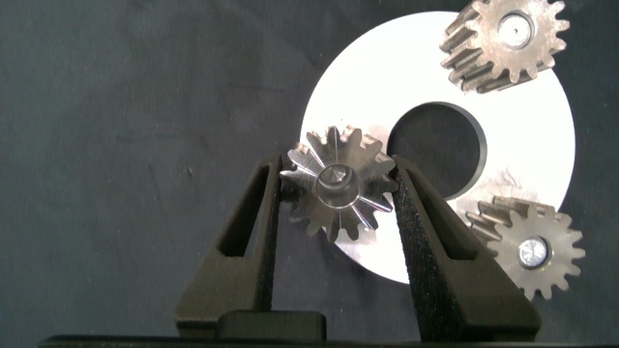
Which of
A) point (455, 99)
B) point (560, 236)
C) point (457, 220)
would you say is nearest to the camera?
point (457, 220)

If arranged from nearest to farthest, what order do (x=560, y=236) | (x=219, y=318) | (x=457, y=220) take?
(x=219, y=318), (x=457, y=220), (x=560, y=236)

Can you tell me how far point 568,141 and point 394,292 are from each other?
0.381 ft

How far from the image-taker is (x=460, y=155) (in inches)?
6.46

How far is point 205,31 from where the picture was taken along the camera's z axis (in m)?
0.162

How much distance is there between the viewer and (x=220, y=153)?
6.57 inches

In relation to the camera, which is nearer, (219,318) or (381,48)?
(219,318)

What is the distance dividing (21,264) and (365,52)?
8.58 inches

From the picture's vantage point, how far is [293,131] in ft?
0.542

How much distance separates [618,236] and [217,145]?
0.221m

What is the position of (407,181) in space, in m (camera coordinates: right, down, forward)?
(0.033, 0.003, 0.104)

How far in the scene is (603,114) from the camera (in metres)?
0.163

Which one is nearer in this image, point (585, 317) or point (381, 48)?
point (381, 48)

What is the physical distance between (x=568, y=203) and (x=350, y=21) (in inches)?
5.94

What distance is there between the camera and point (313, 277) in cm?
17.2

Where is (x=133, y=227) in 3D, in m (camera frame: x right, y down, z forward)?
(-0.096, 0.030, 0.170)

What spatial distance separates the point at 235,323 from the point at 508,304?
57mm

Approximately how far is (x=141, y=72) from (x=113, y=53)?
0.018 metres

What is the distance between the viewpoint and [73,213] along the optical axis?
0.559ft

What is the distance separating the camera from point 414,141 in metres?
0.164

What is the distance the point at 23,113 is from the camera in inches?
6.57

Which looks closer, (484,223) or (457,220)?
(457,220)

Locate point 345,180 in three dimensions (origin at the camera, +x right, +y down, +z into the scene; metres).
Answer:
(0.013, 0.002, 0.114)
